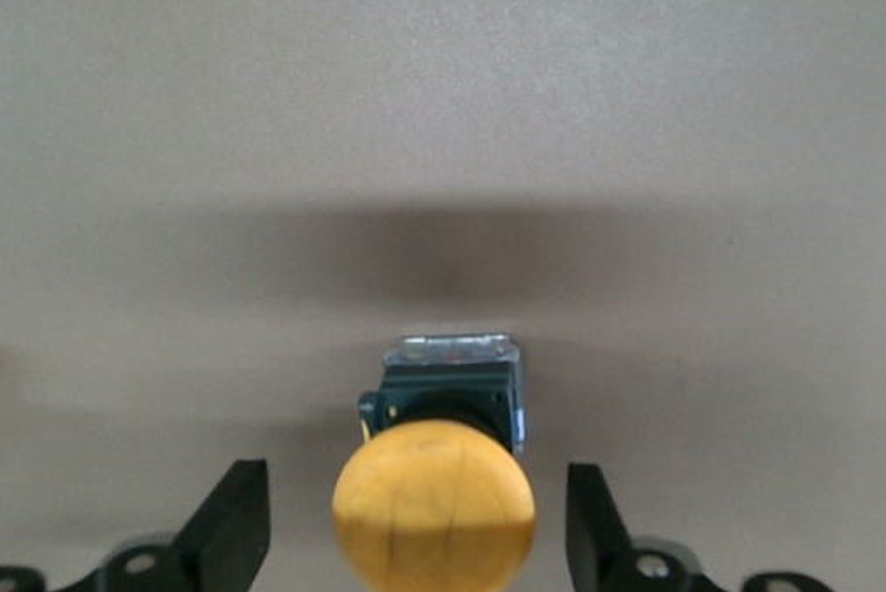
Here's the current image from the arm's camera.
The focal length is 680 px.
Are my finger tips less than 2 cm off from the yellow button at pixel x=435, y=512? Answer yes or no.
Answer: no
